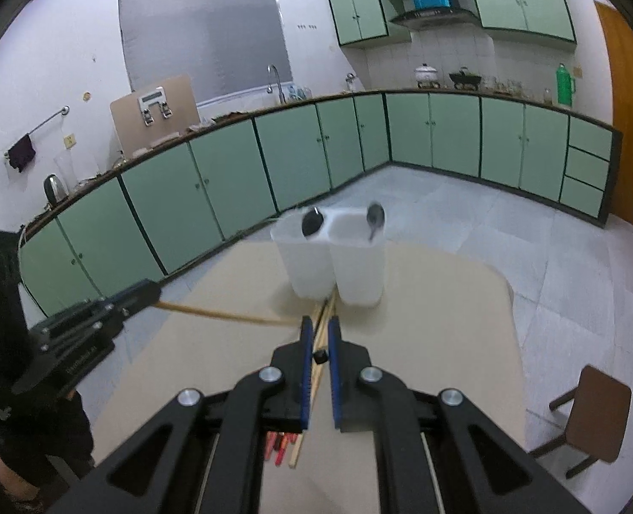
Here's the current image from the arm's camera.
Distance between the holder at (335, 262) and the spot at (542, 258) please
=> approximately 138.0 cm
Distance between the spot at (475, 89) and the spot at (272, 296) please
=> approximately 241.7 cm
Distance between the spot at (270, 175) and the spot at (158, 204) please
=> approximately 75.9 cm
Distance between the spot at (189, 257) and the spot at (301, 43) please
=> approximately 220.8 cm
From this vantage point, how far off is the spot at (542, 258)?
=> approximately 102.1 cm
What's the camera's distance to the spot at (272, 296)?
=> approximately 43.4 cm
